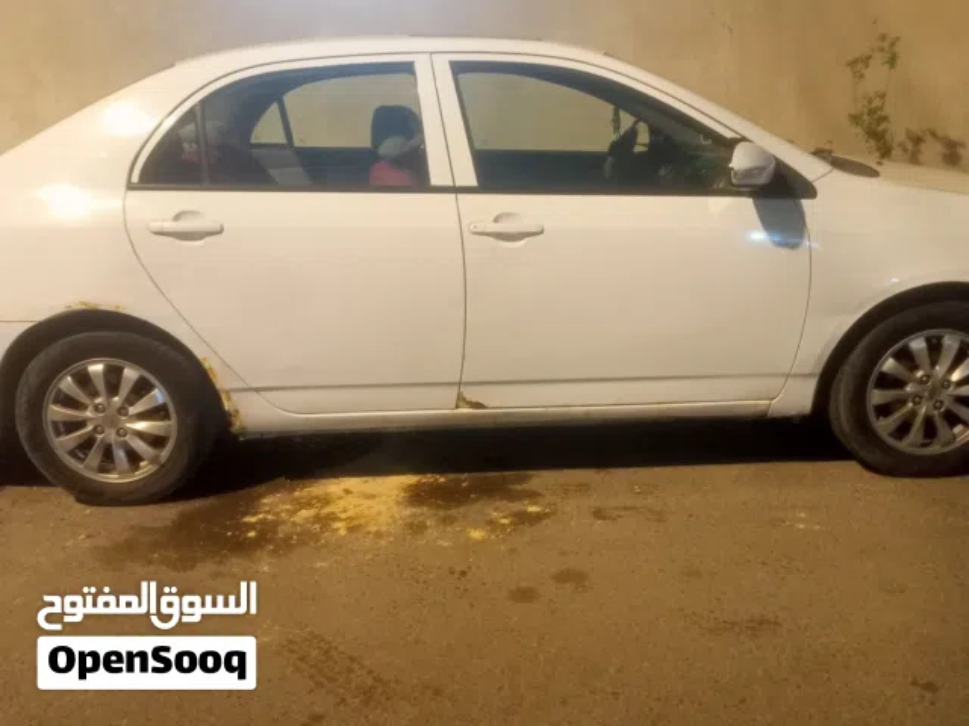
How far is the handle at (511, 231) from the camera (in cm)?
309.5
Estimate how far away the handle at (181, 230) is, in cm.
308.3
